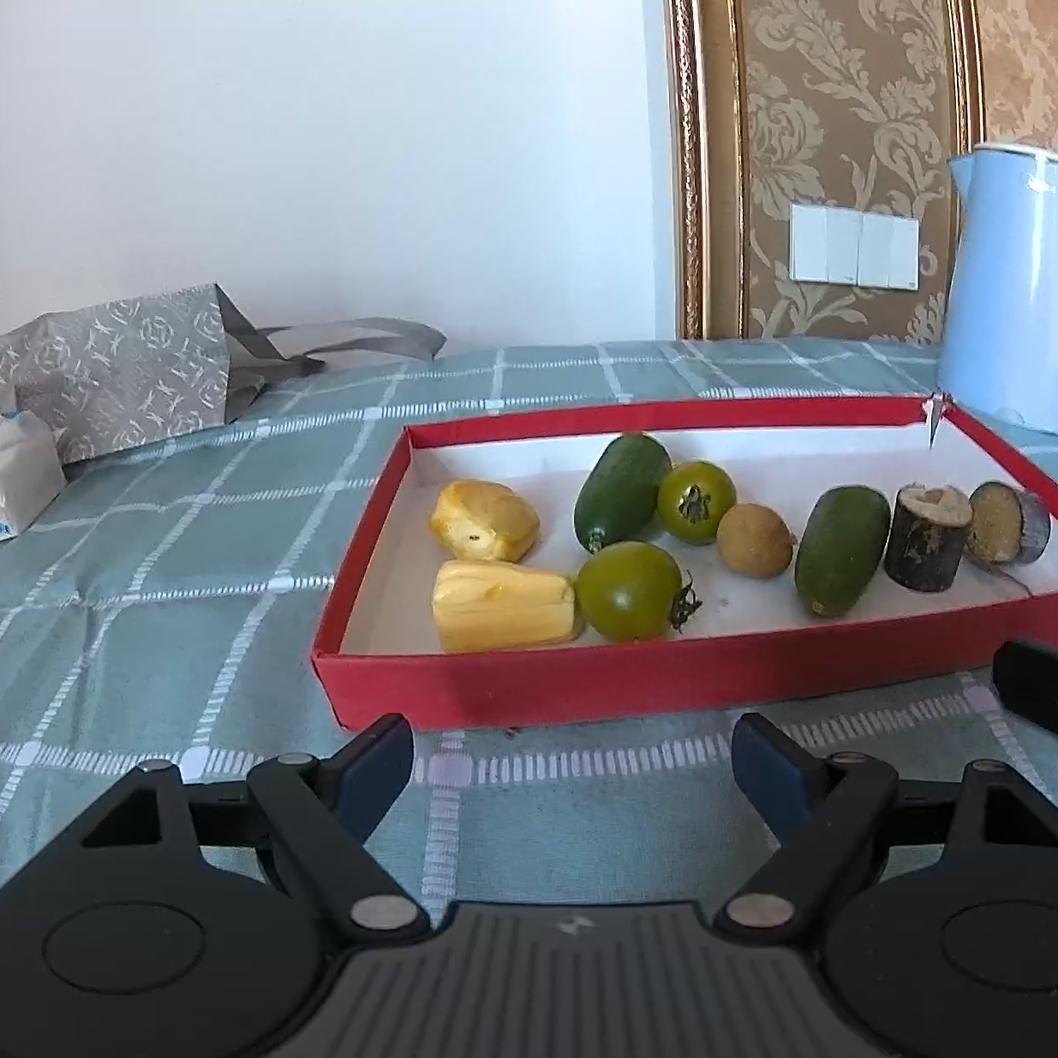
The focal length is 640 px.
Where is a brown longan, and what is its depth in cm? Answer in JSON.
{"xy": [755, 539], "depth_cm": 24.0}
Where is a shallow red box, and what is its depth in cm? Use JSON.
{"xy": [666, 673], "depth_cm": 18.1}
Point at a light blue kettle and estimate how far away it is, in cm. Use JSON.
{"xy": [1035, 290], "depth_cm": 37.1}
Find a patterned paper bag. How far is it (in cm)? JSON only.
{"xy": [110, 367], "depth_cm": 41.0}
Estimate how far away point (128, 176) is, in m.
0.550
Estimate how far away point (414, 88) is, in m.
0.565
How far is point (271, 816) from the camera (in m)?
0.076
